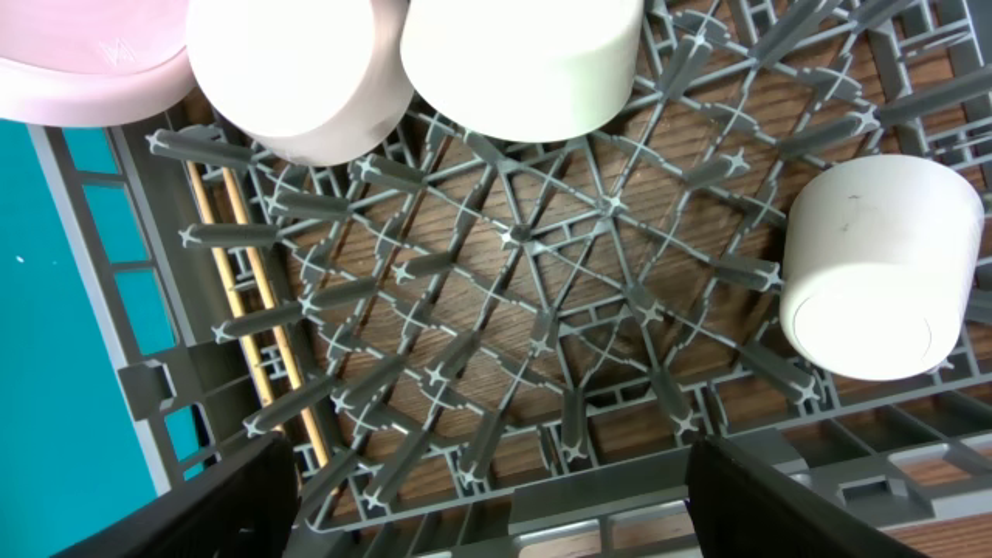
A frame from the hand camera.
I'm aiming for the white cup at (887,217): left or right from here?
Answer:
Right, judging by the image.
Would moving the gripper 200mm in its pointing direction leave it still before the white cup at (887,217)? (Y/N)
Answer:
N
